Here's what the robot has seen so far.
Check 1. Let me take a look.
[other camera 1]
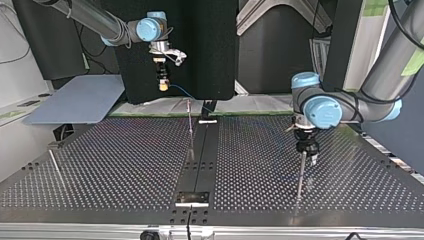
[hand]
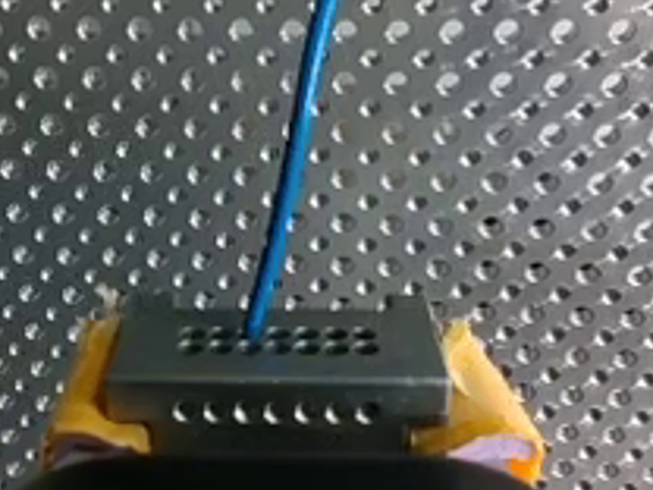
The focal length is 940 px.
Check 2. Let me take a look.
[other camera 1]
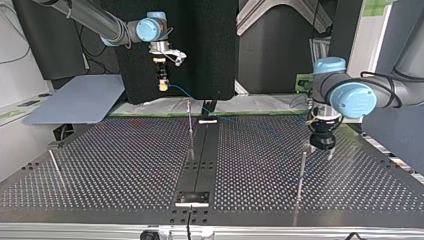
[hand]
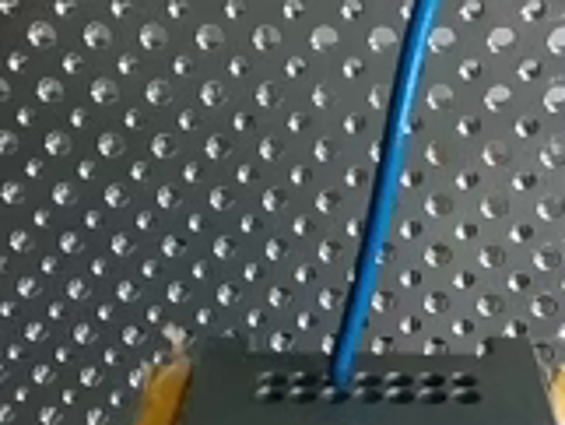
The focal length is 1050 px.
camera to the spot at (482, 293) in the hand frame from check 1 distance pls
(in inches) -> 15.9 inches
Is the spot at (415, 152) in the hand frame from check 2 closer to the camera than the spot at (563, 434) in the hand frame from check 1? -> yes
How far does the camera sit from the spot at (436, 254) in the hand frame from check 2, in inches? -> 15.3 inches
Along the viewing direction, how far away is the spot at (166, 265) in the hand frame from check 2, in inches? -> 16.0 inches
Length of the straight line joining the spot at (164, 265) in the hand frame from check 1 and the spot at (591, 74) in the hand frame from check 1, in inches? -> 7.5 inches
